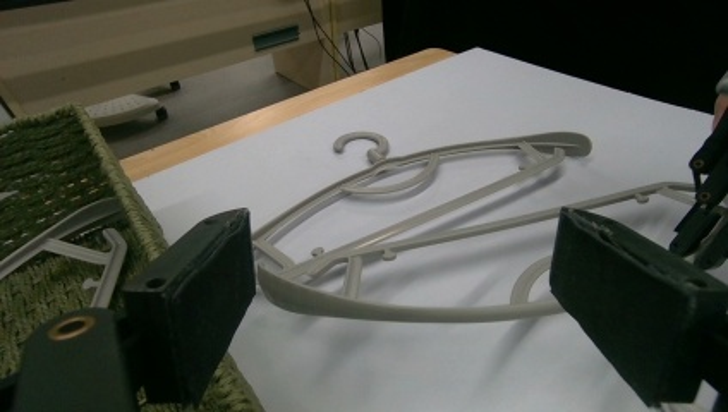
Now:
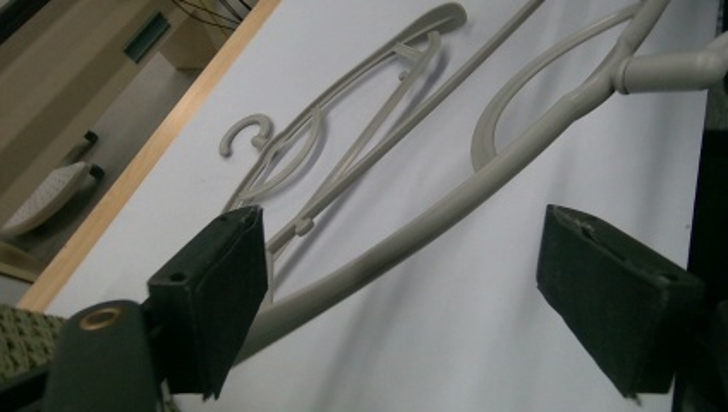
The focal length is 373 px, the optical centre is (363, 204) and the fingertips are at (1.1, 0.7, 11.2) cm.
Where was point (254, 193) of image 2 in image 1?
[355, 190]
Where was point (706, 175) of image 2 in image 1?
out of view
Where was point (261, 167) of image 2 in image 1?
[368, 174]
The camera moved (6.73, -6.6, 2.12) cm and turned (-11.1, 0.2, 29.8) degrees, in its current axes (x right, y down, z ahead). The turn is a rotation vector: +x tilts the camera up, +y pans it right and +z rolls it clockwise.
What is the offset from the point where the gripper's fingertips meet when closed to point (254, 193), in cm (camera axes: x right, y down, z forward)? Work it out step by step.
In image 1: (355, 190)
Lens distortion: small
Without the rotation = (355, 190) rotated by (11.1, -0.2, -29.8) degrees = (329, 126)
Shift in x = 329 − 254 = 75 px
Pixels from centre = 329 − 363 = -34 px
Depth = (focal length × move right − pixels from centre × move ahead) ÷ shift = (373 × 6.73 − (-34) × 2.12) ÷ 75 = (2510.29 − (-72.08)) ÷ 75 = 2582.37 ÷ 75 = 34.4 cm
Right of the camera = (x − centre x) × depth ÷ focal length = (254 − 363) × 34.4 ÷ 373 = -10.1 cm
Down from the camera = (y − centre y) × depth ÷ focal length = (193 − 204) × 34.4 ÷ 373 = -1.0 cm
From the fingertips = (right, down, depth) − fingertips = (-10.1, -1.0, 34.4) − (1.1, 0.7, 11.2) = (-11.2, -1.7, 23.2) cm
Would closing now pinch that exact spot? no
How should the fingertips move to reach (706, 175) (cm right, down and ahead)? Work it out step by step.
In image 1: out of view, so can't triangulate
Depth ≈ 21.4 cm
Right of the camera ≈ 19.9 cm
Down from the camera ≈ -1.7 cm
From the fingertips = (right, down, depth) − fingertips = (19.9, -1.7, 21.4) − (1.1, 0.7, 11.2) = (18.8, -2.4, 10.2) cm
Would closing now pinch that exact spot? no
